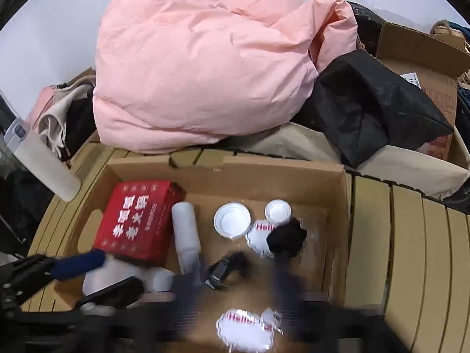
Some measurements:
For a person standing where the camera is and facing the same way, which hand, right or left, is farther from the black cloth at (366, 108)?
left
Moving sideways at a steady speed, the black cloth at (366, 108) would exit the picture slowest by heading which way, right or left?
left
